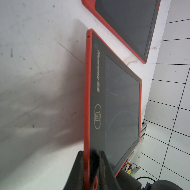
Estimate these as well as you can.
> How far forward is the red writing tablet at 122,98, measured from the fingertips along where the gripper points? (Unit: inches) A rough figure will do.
about 3 inches
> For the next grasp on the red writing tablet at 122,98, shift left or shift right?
right
